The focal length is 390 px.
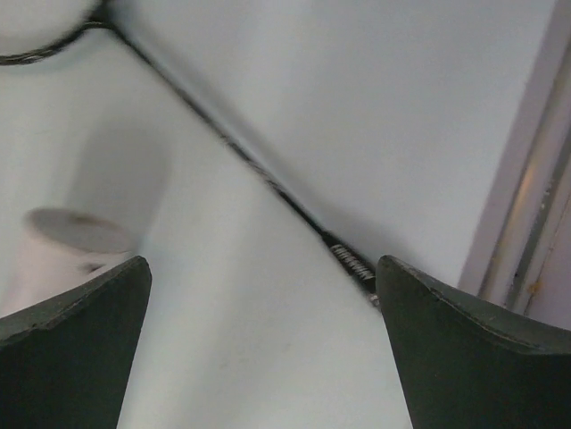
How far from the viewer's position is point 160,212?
0.278m

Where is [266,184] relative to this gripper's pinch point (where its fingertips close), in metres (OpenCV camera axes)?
(-0.004, -0.039, 0.125)

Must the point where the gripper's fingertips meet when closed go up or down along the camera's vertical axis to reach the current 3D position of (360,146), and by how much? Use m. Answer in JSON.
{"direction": "up", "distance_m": 0.066}

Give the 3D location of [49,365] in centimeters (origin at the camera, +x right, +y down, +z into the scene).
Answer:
(-5.0, 3.2, 7.7)

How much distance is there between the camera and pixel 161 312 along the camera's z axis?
289 millimetres

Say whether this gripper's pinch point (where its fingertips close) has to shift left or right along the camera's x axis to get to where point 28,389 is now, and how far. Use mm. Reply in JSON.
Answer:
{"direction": "left", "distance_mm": 39}

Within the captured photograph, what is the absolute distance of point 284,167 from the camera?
27.3 cm

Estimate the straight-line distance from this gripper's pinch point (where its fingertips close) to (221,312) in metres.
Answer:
0.155

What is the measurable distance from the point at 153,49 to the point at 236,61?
0.059m

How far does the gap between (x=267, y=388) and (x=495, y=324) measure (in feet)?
0.819

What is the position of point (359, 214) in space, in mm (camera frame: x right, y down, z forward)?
(52, 0, 277)

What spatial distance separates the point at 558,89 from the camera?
0.274m

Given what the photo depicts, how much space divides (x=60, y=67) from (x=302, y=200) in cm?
19.8

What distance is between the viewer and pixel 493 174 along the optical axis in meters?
0.273

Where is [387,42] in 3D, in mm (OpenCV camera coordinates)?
(68, -116, 262)

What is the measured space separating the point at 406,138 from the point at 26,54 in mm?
268

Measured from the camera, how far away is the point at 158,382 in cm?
29.8

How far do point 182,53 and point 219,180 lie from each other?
0.300 feet

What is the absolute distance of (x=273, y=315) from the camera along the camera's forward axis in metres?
0.288

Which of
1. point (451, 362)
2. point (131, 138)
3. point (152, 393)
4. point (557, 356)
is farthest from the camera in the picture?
point (152, 393)

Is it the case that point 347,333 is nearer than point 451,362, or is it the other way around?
point 451,362

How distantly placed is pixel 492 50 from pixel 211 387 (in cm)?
31.6

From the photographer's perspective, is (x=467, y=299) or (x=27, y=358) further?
(x=467, y=299)

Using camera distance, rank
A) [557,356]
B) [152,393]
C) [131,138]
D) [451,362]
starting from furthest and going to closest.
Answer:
[152,393] → [131,138] → [451,362] → [557,356]

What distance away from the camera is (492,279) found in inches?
11.53

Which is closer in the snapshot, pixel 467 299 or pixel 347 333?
pixel 467 299

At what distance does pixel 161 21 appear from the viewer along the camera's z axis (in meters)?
0.260
